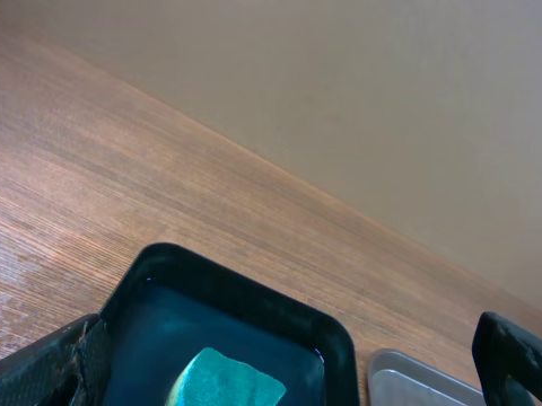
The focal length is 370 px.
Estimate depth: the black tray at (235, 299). That's 31.0cm.
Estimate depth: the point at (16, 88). That's 43.9cm.
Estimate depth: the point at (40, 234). That's 29.7cm.
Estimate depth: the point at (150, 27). That's 54.6cm.
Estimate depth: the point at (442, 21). That's 48.1cm.
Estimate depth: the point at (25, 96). That's 43.5cm.
